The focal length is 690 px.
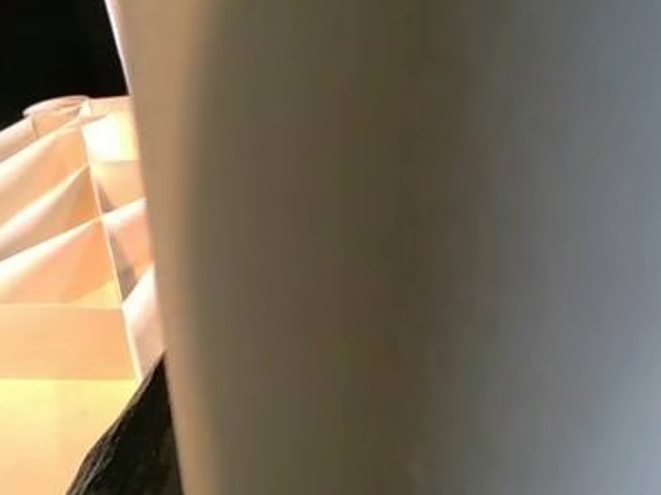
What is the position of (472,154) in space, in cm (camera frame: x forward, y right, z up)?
(5.1, 1.1, 0.7)

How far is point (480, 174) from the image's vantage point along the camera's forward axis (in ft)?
0.169

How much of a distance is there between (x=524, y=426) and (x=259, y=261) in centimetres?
2.7

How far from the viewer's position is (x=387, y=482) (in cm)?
6.2

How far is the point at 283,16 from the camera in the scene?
0.051 meters

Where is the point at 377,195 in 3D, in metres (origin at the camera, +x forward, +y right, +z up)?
(0.054, 0.004, 0.004)

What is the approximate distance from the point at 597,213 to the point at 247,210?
2.8 cm

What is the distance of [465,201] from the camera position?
0.172ft

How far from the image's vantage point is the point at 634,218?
52mm

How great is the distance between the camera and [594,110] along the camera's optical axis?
0.050m

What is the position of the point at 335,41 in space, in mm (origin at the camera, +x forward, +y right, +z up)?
(51, 0, 15)

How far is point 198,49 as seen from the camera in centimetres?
5.4

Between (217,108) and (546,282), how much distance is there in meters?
0.030

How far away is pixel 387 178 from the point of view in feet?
0.174

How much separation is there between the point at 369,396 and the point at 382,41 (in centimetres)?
2.9

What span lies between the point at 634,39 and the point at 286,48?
0.082 feet

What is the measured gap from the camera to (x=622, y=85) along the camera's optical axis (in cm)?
4.9
